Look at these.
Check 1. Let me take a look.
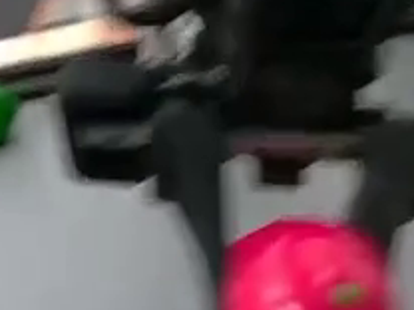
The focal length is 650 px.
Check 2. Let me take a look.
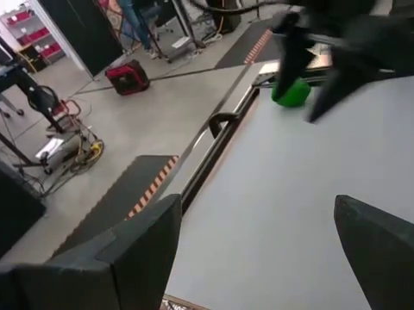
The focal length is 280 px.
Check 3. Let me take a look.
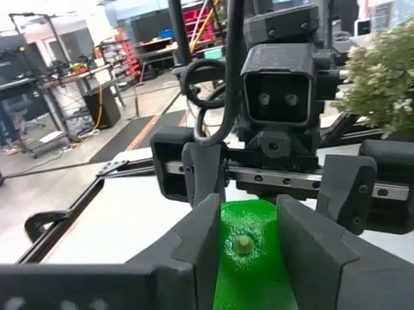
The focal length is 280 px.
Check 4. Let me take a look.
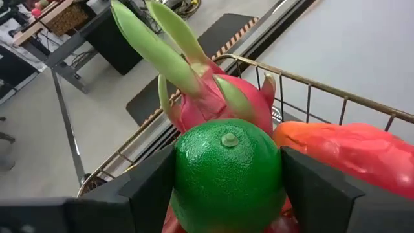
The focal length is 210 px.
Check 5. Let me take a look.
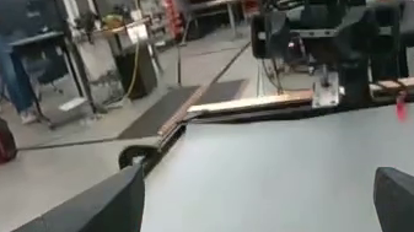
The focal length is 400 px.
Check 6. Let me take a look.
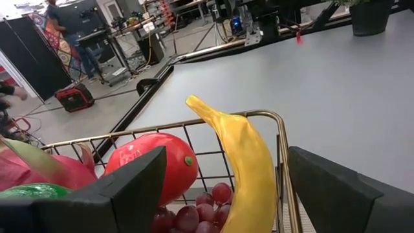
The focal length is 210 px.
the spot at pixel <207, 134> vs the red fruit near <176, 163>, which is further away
the spot at pixel <207, 134>
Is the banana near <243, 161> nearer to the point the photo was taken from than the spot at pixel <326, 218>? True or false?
false
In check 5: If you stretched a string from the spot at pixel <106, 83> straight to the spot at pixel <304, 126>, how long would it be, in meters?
4.533 metres
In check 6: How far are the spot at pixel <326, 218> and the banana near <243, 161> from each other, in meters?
0.079 metres
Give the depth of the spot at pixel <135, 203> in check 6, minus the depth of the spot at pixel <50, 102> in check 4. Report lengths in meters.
-2.776 metres
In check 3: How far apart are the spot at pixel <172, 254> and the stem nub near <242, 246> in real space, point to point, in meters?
0.039 metres
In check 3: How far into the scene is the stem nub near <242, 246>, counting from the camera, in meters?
0.095 metres
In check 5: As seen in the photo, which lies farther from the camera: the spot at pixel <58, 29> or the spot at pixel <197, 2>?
the spot at pixel <197, 2>
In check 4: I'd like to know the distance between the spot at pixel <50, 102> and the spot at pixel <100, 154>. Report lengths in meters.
1.743 metres
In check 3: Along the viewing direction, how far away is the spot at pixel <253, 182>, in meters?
0.189 metres
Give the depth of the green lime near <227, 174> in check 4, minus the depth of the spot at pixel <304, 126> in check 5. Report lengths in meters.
-0.662 metres
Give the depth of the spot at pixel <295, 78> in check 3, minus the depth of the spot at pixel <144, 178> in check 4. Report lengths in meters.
0.090 metres
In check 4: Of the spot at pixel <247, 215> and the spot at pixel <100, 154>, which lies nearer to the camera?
the spot at pixel <247, 215>
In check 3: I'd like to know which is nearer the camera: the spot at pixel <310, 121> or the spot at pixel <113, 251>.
the spot at pixel <310, 121>
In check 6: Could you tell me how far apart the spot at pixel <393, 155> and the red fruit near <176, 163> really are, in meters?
0.236 metres
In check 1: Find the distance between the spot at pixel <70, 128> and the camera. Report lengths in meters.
0.263 metres
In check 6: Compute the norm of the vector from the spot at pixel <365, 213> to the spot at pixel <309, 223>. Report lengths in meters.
0.166 metres
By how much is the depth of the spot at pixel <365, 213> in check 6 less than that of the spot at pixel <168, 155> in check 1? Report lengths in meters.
0.192 metres
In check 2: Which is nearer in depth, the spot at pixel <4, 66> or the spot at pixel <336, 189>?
the spot at pixel <336, 189>
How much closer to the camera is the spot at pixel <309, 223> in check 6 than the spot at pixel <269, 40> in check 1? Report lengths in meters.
0.053 metres
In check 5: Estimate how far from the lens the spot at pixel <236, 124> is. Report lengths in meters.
0.850 metres
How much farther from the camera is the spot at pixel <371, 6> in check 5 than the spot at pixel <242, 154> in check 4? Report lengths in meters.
0.396 metres
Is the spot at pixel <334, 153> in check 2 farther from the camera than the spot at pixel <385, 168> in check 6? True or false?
true
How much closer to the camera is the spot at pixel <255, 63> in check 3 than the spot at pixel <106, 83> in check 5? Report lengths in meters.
4.863 metres
